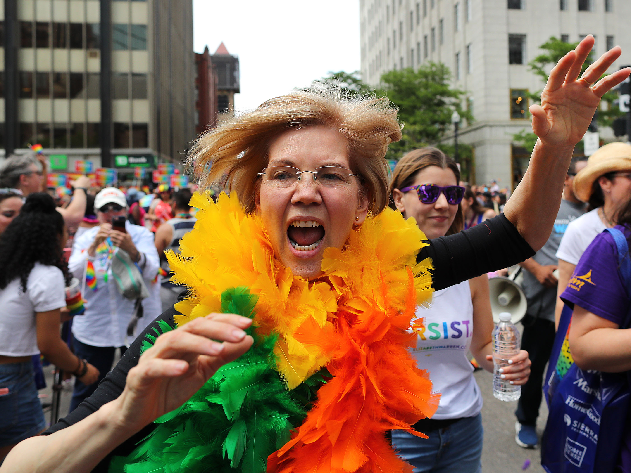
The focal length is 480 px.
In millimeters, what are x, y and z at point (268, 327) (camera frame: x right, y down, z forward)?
(-151, 294, 1539)

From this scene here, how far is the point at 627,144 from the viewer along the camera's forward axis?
10.6 feet

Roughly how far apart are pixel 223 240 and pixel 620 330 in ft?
4.90

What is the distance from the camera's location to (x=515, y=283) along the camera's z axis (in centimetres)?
366

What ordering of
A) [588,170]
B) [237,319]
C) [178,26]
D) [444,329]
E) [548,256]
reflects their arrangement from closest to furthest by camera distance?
1. [237,319]
2. [444,329]
3. [588,170]
4. [548,256]
5. [178,26]

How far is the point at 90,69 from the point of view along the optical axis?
28057 millimetres

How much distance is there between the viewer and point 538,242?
5.25 ft

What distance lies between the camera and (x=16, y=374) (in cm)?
270

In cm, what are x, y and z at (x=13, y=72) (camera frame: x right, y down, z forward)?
(-1746, -944, 2743)

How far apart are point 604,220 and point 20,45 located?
1298 inches

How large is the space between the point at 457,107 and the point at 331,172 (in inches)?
1186

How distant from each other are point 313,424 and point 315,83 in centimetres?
125

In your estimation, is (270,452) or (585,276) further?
(585,276)

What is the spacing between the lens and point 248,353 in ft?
4.82

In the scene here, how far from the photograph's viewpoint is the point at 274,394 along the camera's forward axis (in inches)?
55.8

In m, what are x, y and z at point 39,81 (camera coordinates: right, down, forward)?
(-16.20, -9.10, 27.88)

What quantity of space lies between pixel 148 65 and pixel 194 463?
30.7 meters

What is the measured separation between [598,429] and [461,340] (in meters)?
0.61

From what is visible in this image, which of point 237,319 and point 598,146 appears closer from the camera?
point 237,319

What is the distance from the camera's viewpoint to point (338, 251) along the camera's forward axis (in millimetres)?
1621

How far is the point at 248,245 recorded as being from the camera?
1.64 metres

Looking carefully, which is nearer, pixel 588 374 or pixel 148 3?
pixel 588 374

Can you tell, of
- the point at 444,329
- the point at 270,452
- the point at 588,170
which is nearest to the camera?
the point at 270,452
